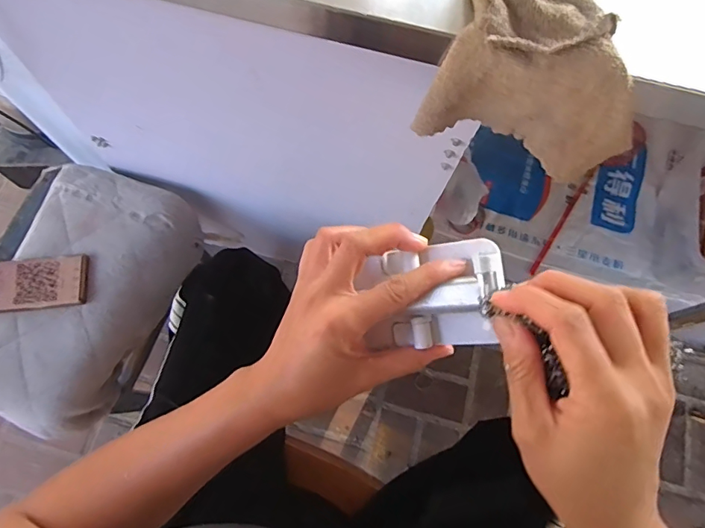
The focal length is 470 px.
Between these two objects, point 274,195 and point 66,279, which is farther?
point 274,195

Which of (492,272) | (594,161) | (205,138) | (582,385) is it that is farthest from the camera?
(205,138)

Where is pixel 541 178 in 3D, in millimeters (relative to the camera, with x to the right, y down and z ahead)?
(437, -201, 1100)

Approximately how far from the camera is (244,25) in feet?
2.30

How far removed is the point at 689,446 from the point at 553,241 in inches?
21.12

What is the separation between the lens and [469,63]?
1.069 ft

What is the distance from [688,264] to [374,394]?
0.68m

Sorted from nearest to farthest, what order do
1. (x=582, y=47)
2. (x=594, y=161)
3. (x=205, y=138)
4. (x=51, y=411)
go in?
1. (x=582, y=47)
2. (x=594, y=161)
3. (x=51, y=411)
4. (x=205, y=138)

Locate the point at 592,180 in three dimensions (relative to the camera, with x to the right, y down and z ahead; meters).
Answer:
(0.560, -0.199, 1.109)

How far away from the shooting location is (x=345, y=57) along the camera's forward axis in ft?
2.54

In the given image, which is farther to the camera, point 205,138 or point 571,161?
point 205,138

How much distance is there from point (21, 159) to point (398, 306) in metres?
1.00

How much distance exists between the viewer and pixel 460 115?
38.2cm

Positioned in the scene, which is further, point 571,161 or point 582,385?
point 571,161

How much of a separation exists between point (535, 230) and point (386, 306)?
884 mm

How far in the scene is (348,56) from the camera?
0.77m

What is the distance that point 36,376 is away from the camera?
0.65 meters

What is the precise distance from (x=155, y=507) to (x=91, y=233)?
50.3 cm

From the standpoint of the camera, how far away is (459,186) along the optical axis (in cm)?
105.5

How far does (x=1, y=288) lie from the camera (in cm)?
66.2

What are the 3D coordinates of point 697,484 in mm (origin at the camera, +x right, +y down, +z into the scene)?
(734, 467, 1050)

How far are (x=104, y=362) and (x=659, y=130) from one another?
1.25 metres

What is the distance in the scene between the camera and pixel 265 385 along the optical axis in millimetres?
316
